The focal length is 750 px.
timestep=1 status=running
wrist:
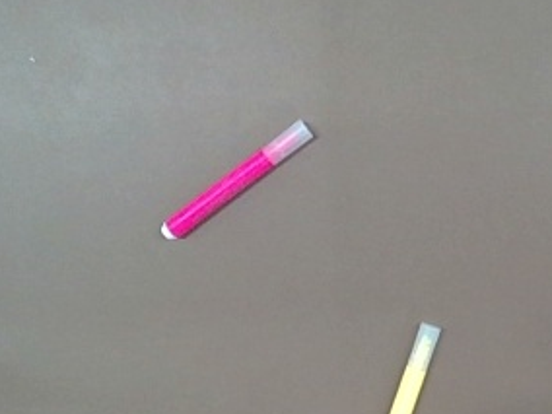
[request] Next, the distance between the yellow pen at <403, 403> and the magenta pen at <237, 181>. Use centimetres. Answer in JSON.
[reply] {"result_cm": 21}
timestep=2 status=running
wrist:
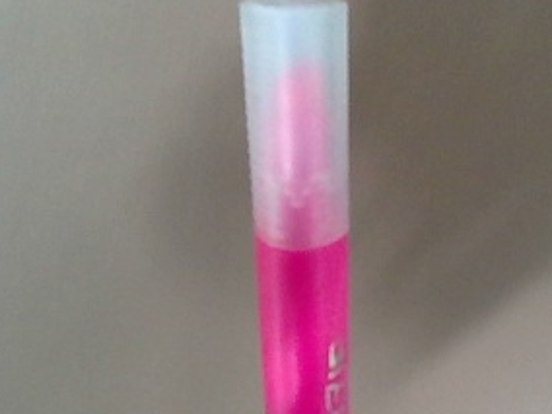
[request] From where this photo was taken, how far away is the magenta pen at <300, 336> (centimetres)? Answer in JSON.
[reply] {"result_cm": 12}
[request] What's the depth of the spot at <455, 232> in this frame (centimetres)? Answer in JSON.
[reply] {"result_cm": 19}
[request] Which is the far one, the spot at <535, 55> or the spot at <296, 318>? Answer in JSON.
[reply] {"result": "spot at <535, 55>"}
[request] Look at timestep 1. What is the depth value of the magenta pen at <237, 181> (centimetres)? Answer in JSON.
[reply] {"result_cm": 57}
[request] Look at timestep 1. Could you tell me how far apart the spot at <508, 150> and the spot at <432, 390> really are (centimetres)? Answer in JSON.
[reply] {"result_cm": 19}
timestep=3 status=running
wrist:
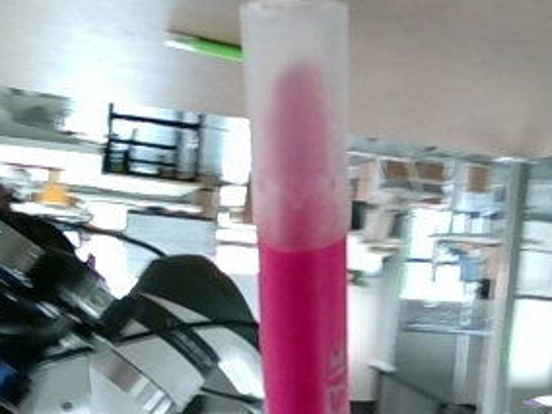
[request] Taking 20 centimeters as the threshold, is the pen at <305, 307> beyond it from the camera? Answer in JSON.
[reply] {"result": false}
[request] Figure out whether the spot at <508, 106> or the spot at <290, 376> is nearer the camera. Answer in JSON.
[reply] {"result": "spot at <290, 376>"}
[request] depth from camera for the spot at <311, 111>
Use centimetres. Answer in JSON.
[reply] {"result_cm": 11}
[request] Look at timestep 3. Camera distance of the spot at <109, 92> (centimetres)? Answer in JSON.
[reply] {"result_cm": 130}
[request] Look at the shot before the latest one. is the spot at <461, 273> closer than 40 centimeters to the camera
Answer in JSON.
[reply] {"result": true}
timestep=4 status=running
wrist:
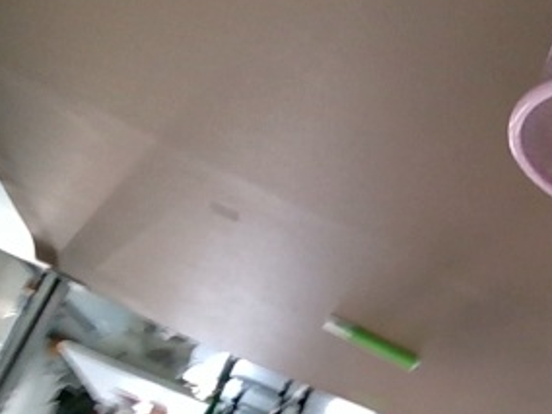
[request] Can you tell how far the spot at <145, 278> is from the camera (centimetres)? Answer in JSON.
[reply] {"result_cm": 114}
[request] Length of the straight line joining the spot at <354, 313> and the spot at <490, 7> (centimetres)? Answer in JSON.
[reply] {"result_cm": 56}
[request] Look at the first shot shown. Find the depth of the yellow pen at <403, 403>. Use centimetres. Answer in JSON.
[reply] {"result_cm": 56}
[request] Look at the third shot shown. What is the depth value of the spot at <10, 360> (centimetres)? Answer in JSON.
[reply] {"result_cm": 49}
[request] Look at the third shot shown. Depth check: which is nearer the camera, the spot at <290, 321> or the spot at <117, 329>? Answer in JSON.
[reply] {"result": "spot at <290, 321>"}
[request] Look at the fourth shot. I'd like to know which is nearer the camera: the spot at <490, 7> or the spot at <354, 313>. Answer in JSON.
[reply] {"result": "spot at <490, 7>"}
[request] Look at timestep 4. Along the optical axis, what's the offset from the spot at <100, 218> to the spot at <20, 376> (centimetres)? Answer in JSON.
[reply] {"result_cm": 34}
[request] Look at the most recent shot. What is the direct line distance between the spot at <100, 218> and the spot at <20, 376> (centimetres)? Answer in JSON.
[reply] {"result_cm": 48}
